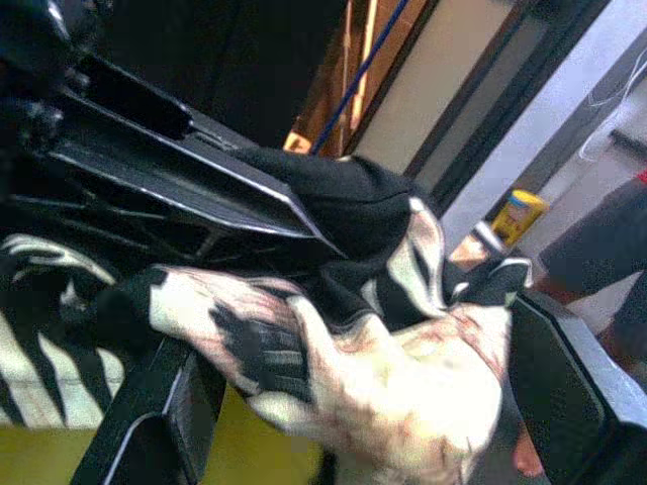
[INFO] the surface at (576, 318) depth (from camera): 85 mm
[INFO] the surface at (522, 341) distance from lens: 84 mm
[INFO] direct distance the surface at (126, 415)–the surface at (523, 373): 73 mm
[INFO] shallower of the surface at (95, 375) and the surface at (135, 374): the surface at (135, 374)
